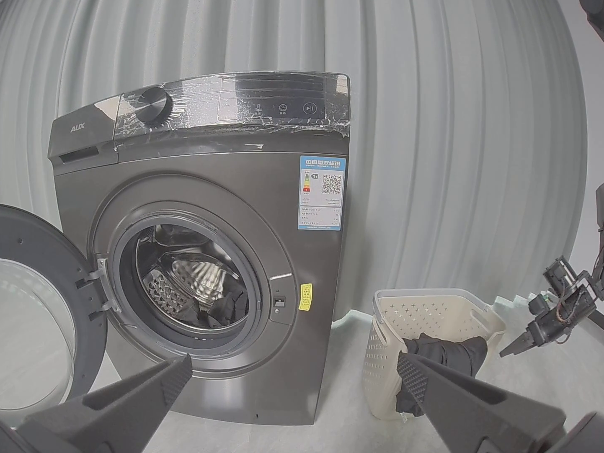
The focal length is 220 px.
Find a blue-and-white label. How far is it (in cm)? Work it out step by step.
Position in the image: (322, 175)
Endpoints: (320, 230), (323, 156)
Apparent size = √((323 - 320)² + (230 - 156)²) = 74 px
Real size ≈ 11.0 cm
Depth = focal length × real size / apparent size = 220 × 11.0 / 74 = 32.7 cm
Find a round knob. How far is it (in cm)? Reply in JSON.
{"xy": [154, 104], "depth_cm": 25.6}
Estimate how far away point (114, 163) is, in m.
0.299
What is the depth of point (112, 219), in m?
0.344
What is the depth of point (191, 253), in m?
0.688
